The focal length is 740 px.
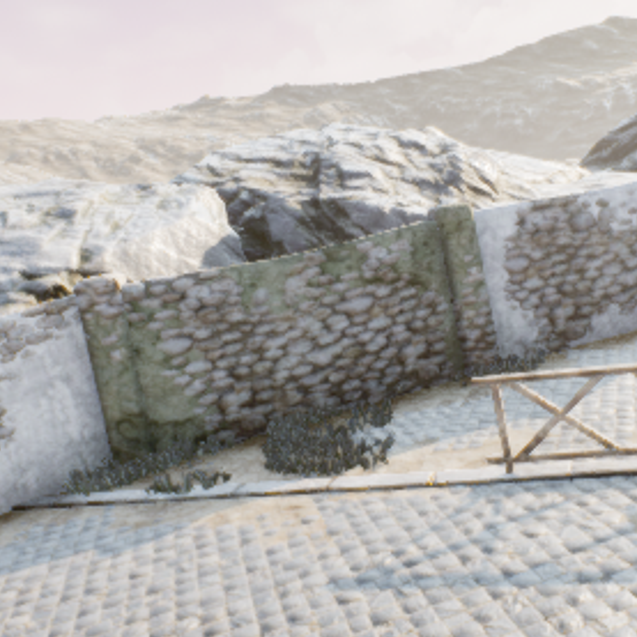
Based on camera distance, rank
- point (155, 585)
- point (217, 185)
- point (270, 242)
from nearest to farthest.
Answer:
point (155, 585), point (270, 242), point (217, 185)

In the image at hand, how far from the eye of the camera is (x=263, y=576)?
817 cm

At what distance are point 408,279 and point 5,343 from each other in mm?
6692

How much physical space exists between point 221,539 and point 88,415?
14.2 ft

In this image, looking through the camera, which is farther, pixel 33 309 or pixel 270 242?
pixel 270 242

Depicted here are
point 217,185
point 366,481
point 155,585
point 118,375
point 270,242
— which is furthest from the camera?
point 217,185

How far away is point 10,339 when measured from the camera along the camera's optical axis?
12.1 metres

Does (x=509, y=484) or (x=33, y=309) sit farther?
(x=33, y=309)

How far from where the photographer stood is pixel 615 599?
20.4ft

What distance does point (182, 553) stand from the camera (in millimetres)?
9221

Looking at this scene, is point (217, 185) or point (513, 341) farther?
point (217, 185)

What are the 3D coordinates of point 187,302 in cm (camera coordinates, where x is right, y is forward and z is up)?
(-214, 1271, 34)

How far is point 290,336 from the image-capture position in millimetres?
13097

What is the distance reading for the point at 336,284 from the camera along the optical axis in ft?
43.2

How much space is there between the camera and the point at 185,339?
41.9 feet

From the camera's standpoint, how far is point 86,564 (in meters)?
9.57

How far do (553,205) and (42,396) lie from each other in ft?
31.6

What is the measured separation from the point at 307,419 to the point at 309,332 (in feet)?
4.94

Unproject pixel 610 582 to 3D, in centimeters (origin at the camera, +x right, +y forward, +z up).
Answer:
(257, 647, -228)

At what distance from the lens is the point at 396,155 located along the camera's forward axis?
23.1 m

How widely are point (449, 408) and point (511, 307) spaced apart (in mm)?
2770

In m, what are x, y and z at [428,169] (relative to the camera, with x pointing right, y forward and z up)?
(3.46, 22.05, 4.66)

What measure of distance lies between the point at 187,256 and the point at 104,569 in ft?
24.6
